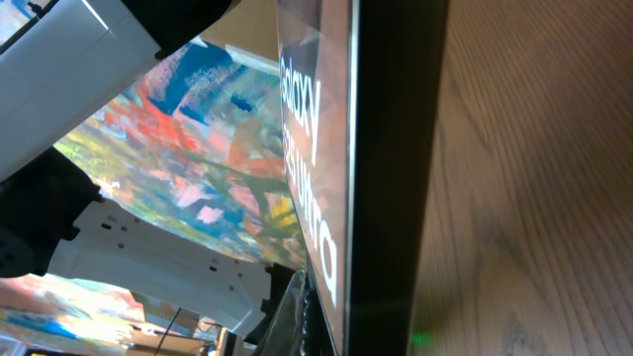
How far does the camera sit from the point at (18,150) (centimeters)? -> 22.9 centimeters
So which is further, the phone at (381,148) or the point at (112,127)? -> the point at (112,127)
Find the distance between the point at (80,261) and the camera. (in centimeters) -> 27.7 centimeters
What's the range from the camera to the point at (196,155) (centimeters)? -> 107.0 centimeters
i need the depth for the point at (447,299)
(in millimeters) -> 319 millimeters
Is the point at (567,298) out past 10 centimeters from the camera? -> yep
